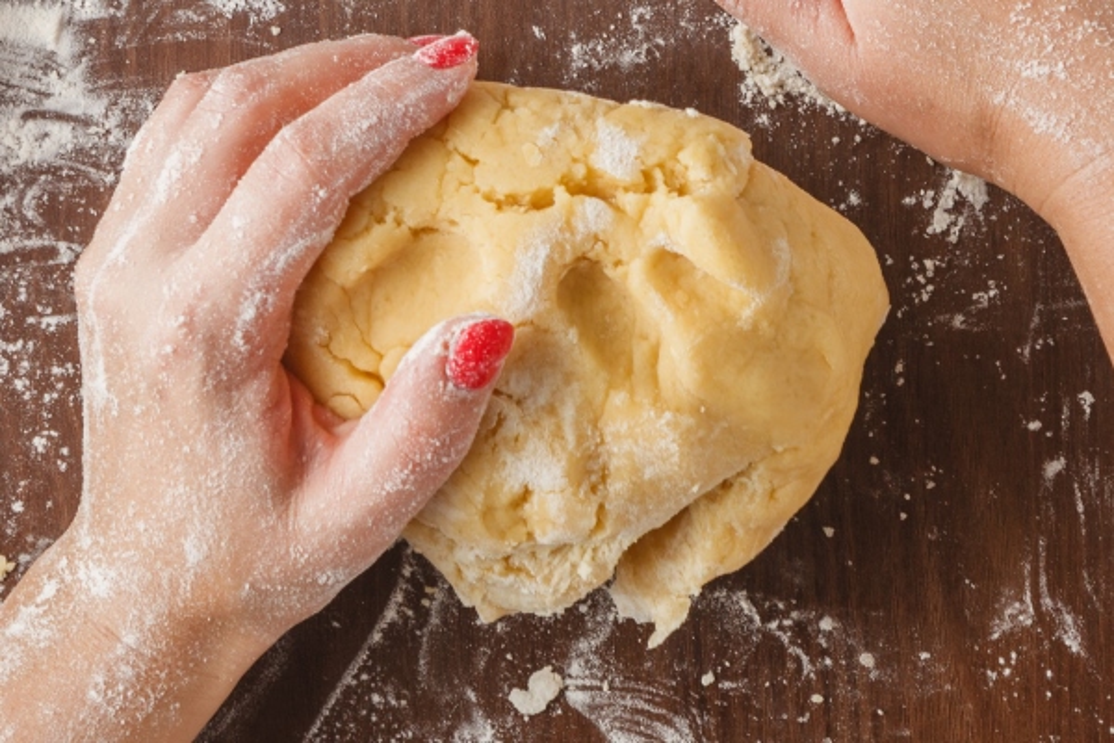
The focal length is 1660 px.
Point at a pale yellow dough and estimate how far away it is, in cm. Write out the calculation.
Pixel: (606, 340)
Edges: (388, 173), (806, 496)
Size in pixels = √((806 - 388)² + (496 - 173)²) = 528 px
True size ≈ 11.7 cm
Depth = focal length · true size / size in pixels = 1660 · 11.7 / 528 = 36.8 cm
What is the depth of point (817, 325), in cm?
37.1
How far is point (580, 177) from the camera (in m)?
0.365
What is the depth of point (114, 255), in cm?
37.3
